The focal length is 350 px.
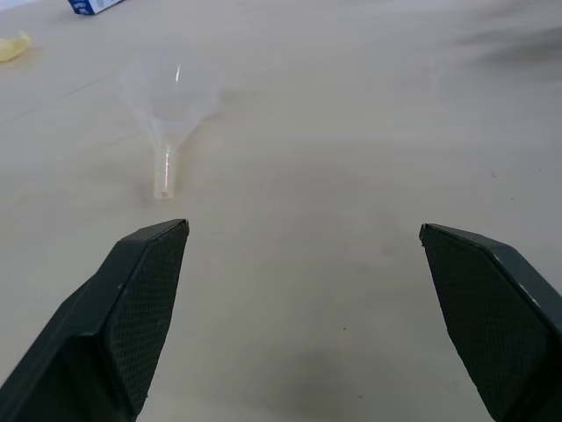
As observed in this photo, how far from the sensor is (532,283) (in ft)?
0.21

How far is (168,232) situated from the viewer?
0.09 meters

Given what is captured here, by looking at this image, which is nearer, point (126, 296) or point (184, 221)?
point (126, 296)

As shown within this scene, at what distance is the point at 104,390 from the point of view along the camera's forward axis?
2.39 inches

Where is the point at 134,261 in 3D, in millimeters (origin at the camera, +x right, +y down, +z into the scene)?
(-28, 10, 67)

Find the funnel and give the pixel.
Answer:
[169,98]

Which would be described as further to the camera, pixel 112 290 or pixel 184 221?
pixel 184 221

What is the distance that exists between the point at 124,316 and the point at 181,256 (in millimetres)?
35

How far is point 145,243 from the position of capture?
72mm

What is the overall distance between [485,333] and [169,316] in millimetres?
71

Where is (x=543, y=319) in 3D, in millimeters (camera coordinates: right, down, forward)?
(45, 18, 58)

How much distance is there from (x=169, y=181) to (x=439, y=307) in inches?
5.67

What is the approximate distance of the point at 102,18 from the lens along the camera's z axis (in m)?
0.45

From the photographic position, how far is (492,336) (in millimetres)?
68

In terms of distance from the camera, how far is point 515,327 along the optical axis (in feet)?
0.21

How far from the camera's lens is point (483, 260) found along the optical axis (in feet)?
0.24

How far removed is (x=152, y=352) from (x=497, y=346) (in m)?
0.07
